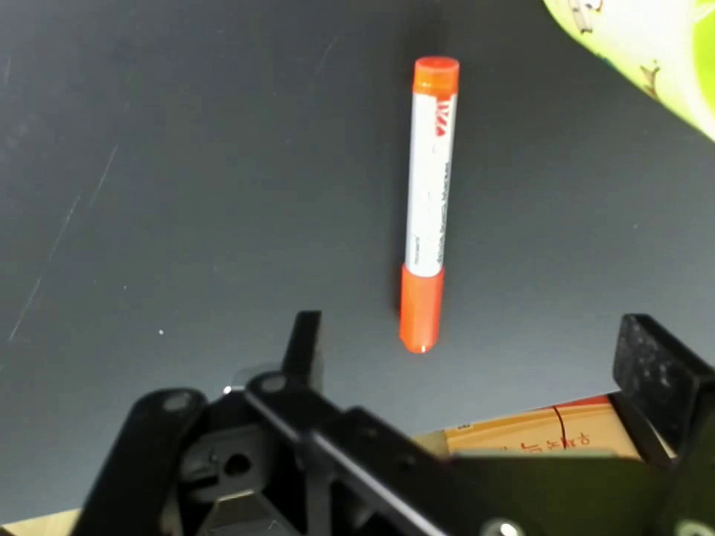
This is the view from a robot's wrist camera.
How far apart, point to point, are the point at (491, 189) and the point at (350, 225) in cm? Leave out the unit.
6.5
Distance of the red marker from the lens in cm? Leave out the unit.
22.4
